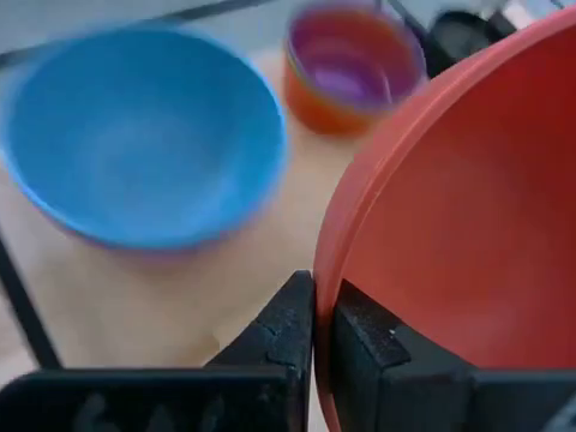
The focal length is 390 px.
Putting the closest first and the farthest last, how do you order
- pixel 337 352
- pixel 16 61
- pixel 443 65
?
1. pixel 337 352
2. pixel 443 65
3. pixel 16 61

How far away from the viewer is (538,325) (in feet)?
0.487

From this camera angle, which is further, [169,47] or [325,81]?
[325,81]

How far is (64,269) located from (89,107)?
10.9 centimetres

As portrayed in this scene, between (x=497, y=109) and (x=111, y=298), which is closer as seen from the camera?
(x=497, y=109)

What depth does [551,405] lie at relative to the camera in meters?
0.036

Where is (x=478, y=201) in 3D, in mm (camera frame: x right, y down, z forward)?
(64, -5, 133)

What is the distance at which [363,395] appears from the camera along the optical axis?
0.219 ft

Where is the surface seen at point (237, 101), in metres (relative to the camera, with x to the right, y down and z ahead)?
(-0.034, -0.076, 0.256)

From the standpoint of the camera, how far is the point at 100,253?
26.6cm

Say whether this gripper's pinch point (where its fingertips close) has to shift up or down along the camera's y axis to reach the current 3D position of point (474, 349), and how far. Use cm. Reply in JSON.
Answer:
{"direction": "down", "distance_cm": 3.0}

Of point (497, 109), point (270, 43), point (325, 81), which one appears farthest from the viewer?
point (270, 43)

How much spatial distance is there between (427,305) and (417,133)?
80 mm

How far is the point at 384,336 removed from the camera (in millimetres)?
67

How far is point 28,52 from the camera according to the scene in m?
1.492

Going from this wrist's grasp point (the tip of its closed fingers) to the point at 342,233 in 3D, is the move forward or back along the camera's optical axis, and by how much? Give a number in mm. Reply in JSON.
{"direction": "back", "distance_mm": 27}

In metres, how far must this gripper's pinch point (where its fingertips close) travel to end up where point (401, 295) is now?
0.038

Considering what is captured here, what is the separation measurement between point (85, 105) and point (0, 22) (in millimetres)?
1772

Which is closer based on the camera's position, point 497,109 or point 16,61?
point 497,109

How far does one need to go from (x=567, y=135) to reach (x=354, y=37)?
0.272 meters

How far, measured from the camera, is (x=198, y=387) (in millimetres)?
34

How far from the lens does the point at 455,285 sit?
14.1cm

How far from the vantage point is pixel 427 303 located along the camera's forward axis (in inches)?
5.42

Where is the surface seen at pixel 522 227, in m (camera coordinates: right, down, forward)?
(0.085, 0.004, 0.141)

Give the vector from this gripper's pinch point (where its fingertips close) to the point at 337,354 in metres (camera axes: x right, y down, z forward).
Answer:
(0.002, 0.009, -0.028)

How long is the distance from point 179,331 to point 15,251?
123mm

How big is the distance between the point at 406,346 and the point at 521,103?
0.089 m
